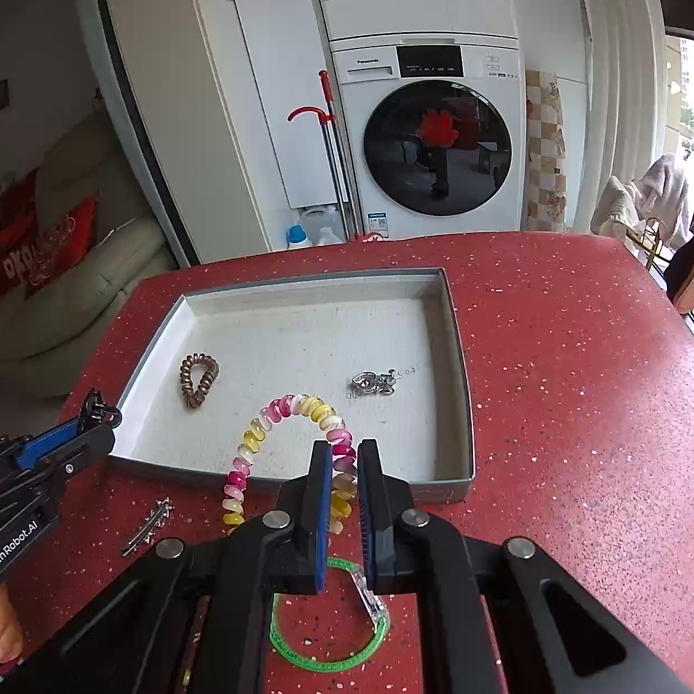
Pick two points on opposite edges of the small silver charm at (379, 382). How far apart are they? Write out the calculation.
True span ≈ 3.5 cm
Opposite edges: (351, 382), (396, 382)
Span in the image = 396 − 351 = 45 px
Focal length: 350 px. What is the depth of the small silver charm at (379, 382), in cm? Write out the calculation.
Depth = focal length × true span / span in the image = 350 × 3.5 / 45 = 27.2 cm
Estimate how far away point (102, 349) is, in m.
0.401
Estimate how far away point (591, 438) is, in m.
0.208
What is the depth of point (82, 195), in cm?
104.8
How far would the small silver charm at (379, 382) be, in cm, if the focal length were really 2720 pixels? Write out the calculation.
Depth = focal length × true span / span in the image = 2720 × 3.5 / 45 = 211.6 cm
